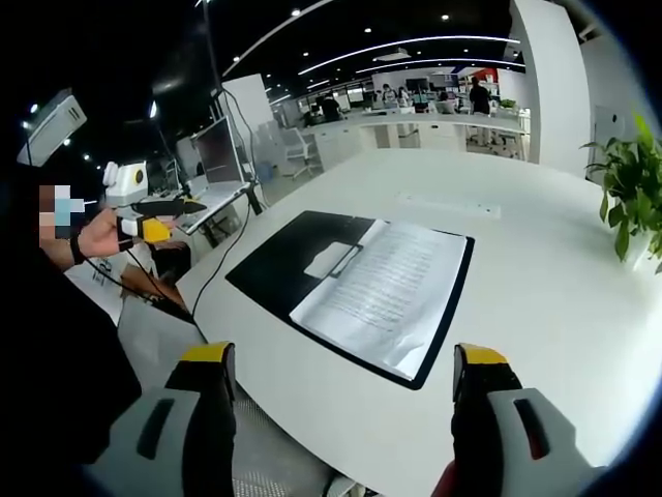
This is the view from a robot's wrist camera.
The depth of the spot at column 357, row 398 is 22.2 centimetres.
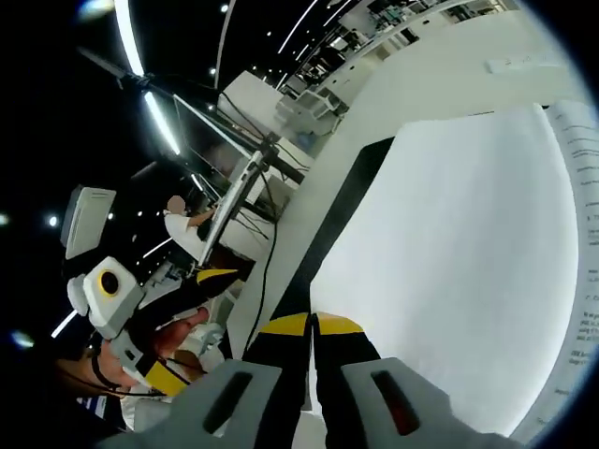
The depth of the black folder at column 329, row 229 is 26.0 centimetres.
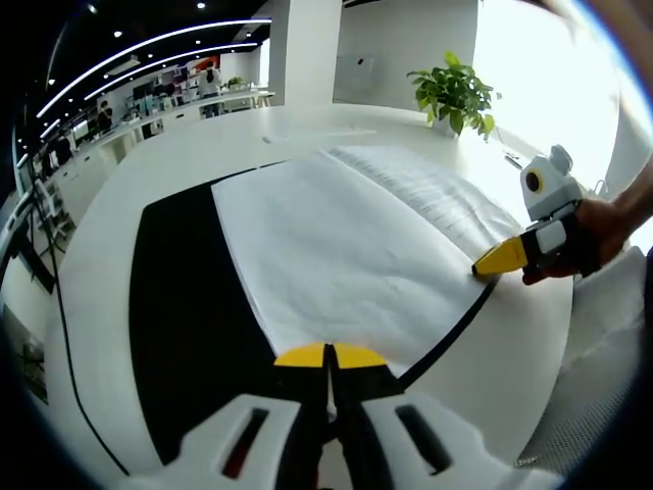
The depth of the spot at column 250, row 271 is 15.8 centimetres.
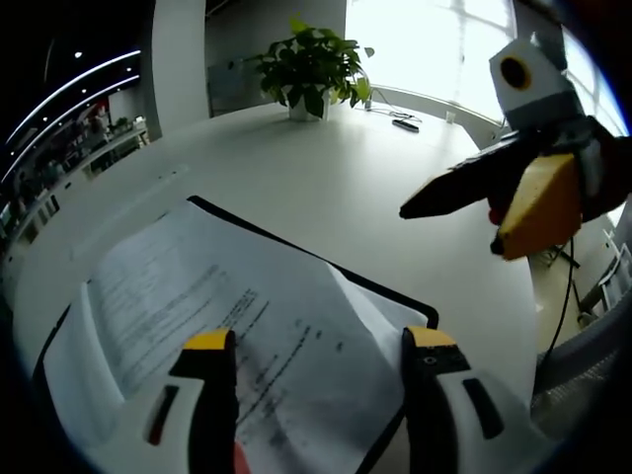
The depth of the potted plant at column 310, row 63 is 42.8 centimetres.
